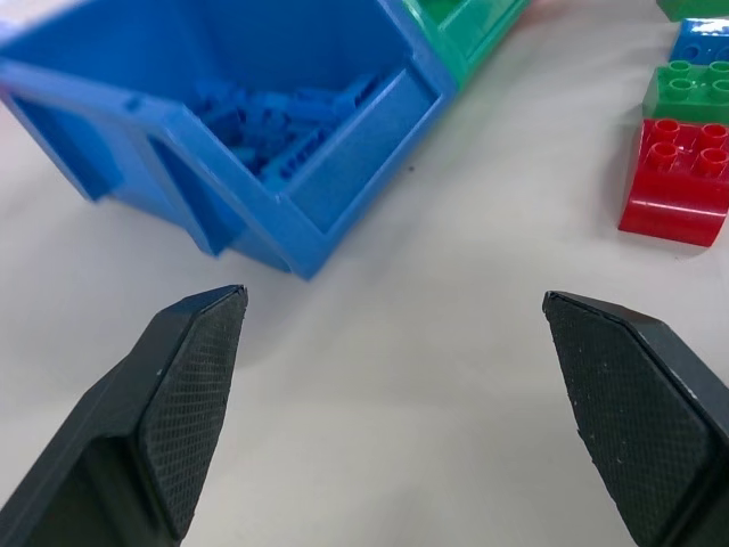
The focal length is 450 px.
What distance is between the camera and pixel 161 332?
2.85 inches

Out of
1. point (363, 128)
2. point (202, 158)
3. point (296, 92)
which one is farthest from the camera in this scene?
point (296, 92)

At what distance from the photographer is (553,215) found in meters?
0.191

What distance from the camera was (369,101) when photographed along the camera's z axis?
0.605ft

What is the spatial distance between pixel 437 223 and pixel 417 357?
2.69 inches

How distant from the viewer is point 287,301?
0.618 ft

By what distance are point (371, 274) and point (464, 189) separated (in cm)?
6.3

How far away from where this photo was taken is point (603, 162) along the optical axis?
0.676ft

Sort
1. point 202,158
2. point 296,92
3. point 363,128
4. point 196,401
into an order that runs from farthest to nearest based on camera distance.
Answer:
1. point 296,92
2. point 363,128
3. point 202,158
4. point 196,401

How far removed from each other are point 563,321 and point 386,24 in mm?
159

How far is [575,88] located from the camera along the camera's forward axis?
24.5cm

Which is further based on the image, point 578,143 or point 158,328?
point 578,143

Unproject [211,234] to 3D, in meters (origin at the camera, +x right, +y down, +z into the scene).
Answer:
(-0.062, -0.017, 0.184)

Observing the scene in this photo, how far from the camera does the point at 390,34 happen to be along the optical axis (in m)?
0.197

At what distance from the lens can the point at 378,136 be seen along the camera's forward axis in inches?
7.22

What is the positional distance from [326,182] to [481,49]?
125 millimetres

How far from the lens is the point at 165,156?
0.506ft

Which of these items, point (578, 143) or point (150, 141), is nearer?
point (150, 141)

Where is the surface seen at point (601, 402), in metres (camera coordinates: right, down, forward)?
(0.043, 0.023, 0.079)

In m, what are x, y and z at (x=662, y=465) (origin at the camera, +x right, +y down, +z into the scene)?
(0.044, 0.028, 0.065)

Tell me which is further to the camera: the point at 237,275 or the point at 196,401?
the point at 237,275

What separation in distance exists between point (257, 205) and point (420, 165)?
0.342 ft

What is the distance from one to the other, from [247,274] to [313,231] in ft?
0.173
